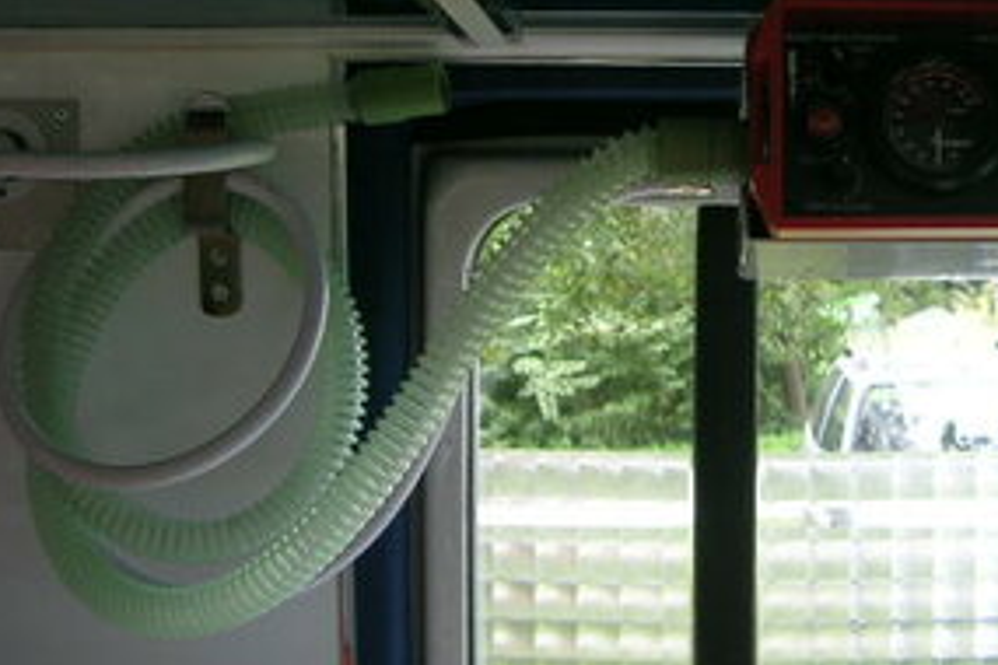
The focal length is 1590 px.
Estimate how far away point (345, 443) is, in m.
0.695
